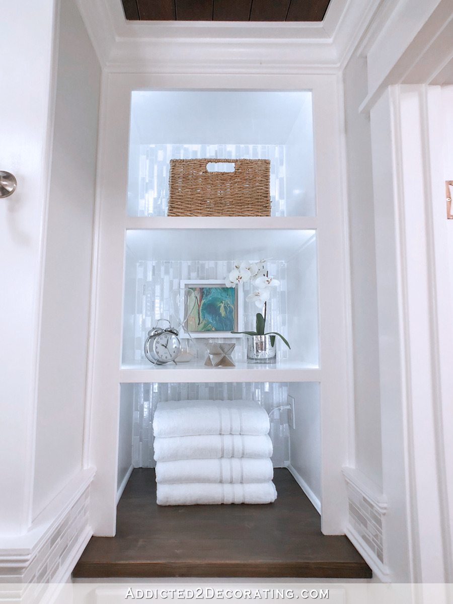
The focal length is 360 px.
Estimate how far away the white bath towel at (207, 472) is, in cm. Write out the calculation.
Edge pixels: (155, 471), (273, 471)
Real size ≈ 35.4 cm
Apparent size = 273 - 155 = 118 px
Distance = focal length * real size / apparent size = 360 * 35.4 / 118 = 108.0 cm
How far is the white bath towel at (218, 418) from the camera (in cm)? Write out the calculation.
Edge pixels: (153, 419), (268, 416)
Real size ≈ 35.3 cm
Apparent size = sqrt((268 - 153)^2 + (419 - 416)^2) = 115 px
Distance = focal length * real size / apparent size = 360 * 35.3 / 115 = 110.5 cm
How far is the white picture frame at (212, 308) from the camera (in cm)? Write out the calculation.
Edge pixels: (180, 308), (237, 308)
Real size ≈ 21.5 cm
Apparent size = 237 - 180 = 57 px
Distance = focal length * real size / apparent size = 360 * 21.5 / 57 = 135.8 cm
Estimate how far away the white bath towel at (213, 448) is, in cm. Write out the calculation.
Edge pixels: (153, 449), (272, 445)
Real size ≈ 35.6 cm
Apparent size = sqrt((272 - 153)^2 + (449 - 445)^2) = 119 px
Distance = focal length * real size / apparent size = 360 * 35.6 / 119 = 107.7 cm
